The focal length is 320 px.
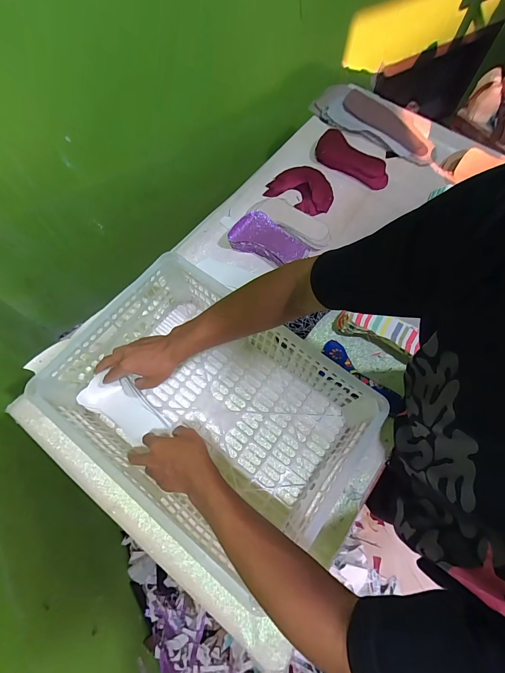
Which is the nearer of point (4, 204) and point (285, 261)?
point (285, 261)

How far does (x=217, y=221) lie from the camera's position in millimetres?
752

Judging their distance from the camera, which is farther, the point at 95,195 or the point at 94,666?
the point at 95,195

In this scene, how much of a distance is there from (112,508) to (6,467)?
38.4cm

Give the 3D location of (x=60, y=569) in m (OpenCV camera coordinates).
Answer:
(-0.438, 0.530, 0.724)

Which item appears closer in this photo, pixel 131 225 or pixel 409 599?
pixel 409 599

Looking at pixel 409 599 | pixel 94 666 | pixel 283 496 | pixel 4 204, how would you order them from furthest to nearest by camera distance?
pixel 4 204 → pixel 94 666 → pixel 283 496 → pixel 409 599

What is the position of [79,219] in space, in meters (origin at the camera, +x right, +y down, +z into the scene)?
(-0.544, -0.368, 0.999)

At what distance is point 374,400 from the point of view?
0.455 m

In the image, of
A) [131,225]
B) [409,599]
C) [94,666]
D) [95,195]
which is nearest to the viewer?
[409,599]

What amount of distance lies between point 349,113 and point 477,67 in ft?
3.367

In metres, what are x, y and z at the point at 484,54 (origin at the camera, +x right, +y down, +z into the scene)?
(0.932, -1.134, 1.278)

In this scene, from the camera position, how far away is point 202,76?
0.816m

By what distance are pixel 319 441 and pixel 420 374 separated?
24.7cm

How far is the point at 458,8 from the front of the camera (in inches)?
40.61

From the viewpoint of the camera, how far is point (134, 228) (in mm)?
1111

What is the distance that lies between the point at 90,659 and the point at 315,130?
133.8 cm

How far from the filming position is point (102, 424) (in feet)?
1.850

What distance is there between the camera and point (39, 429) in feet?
1.843

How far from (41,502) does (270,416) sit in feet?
2.061

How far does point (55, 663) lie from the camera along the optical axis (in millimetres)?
590

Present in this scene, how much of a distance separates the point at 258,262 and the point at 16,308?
946 mm

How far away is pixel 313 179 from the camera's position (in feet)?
2.500
